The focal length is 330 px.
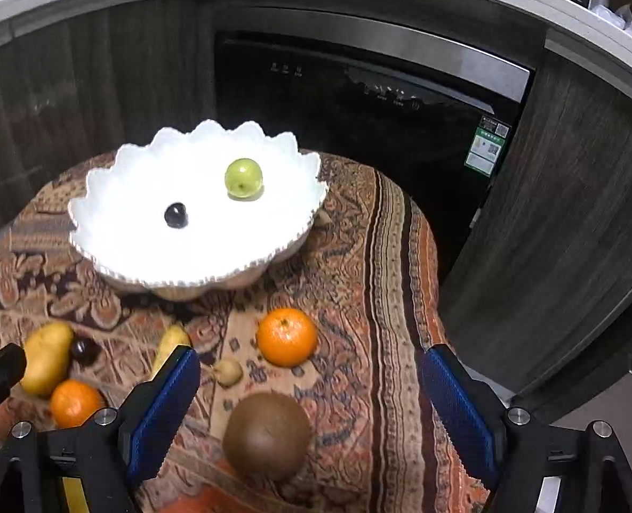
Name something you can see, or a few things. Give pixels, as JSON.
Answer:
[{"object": "yellow round fruit", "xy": [76, 503]}, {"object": "banana", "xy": [170, 344]}]

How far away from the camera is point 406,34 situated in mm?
372

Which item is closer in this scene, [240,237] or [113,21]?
[240,237]

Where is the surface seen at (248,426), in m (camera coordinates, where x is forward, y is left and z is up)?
(0.181, 0.042, -0.106)

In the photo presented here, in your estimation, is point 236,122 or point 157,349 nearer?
point 157,349

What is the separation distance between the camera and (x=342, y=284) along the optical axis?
327mm

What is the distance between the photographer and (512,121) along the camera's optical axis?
36.5cm

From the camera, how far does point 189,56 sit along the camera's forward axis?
581mm

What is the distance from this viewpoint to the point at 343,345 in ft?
0.91

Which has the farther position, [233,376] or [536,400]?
[536,400]

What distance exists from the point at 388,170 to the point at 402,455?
445 millimetres

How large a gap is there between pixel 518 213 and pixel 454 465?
1.258 feet

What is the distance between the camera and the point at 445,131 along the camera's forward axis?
0.43m

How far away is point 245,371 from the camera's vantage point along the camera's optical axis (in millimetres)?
254

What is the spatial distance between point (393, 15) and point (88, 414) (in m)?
0.57

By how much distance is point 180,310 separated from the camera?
0.29 meters

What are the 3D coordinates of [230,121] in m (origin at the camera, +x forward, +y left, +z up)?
(0.680, 0.192, 0.304)

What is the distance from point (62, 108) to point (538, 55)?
0.74 m
